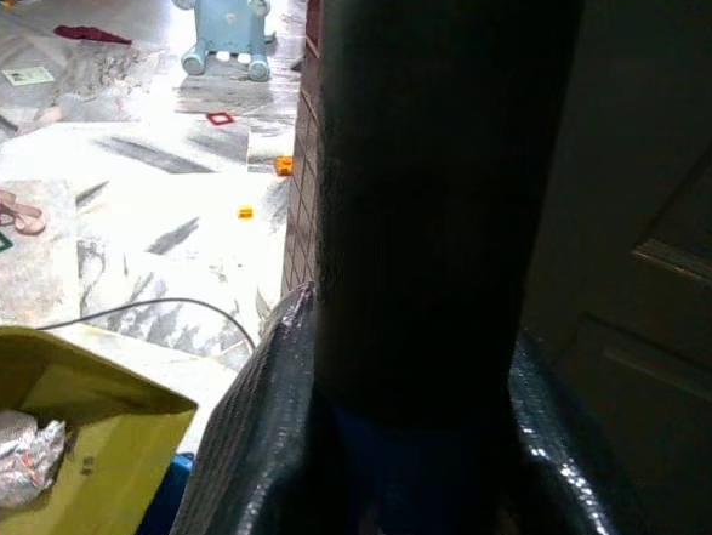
What's the distance from my viewpoint to the spot at <134, 460>? 52.0 cm
does the camera sit more than 20 cm from the spot at <658, 231> yes
Where along the depth axis is the spot at <51, 109>, counting from the camera? 145.8 cm
Along the viewing direction, how far away is the spot at <278, 209>? 127.3 cm
Which has the larger distance to the camera, the spot at <262, 290> or the spot at <704, 130>? the spot at <262, 290>
Depth of the spot at <98, 261> from the viewer? 105.6 cm
So how far is the spot at <704, 130> from the spot at <134, 460>? 57.9 cm
